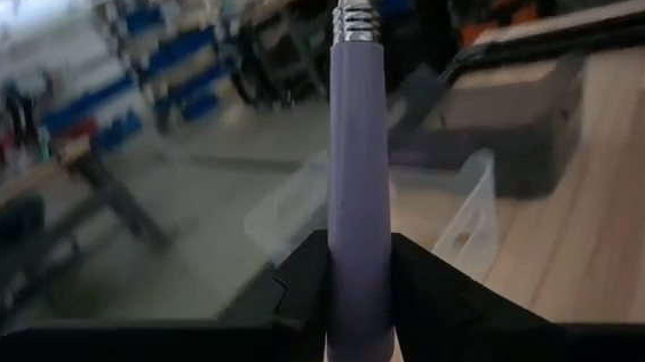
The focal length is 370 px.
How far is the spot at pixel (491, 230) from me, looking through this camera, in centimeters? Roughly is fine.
28 cm.
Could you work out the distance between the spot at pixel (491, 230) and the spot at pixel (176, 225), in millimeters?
2789 mm.
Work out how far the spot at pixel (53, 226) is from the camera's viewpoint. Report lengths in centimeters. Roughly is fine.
226 cm.
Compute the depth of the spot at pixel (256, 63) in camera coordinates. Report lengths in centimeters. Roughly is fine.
406 cm.
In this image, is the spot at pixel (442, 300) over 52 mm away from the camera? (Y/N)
Y.
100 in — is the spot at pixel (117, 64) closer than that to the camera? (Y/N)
N.
